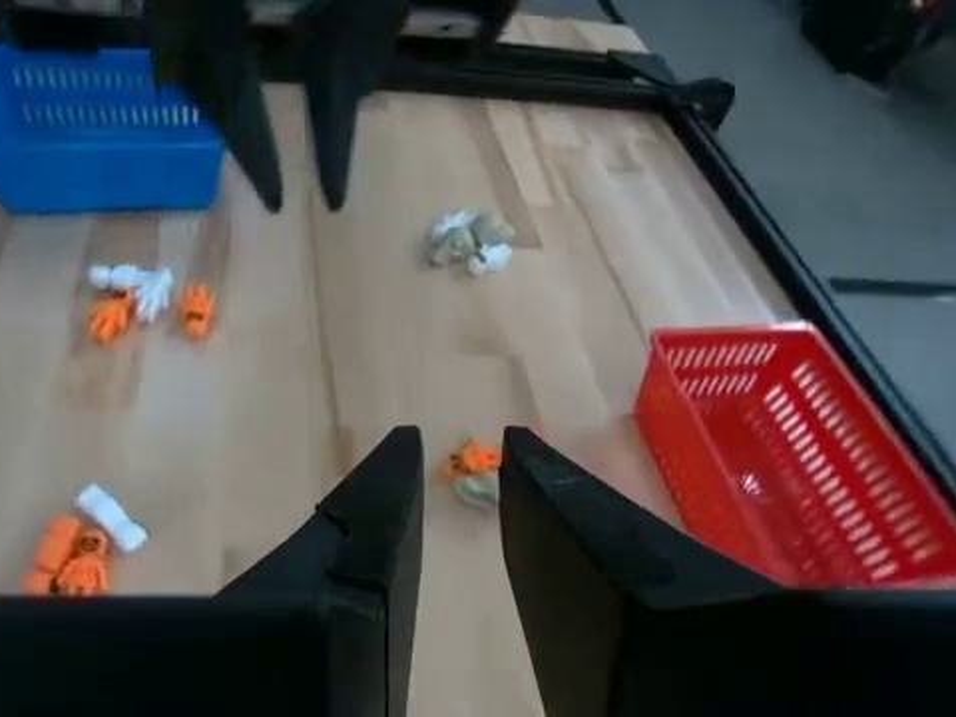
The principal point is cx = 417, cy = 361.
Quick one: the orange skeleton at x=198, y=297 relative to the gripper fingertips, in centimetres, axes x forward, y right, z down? 26.5, -13.4, -5.2
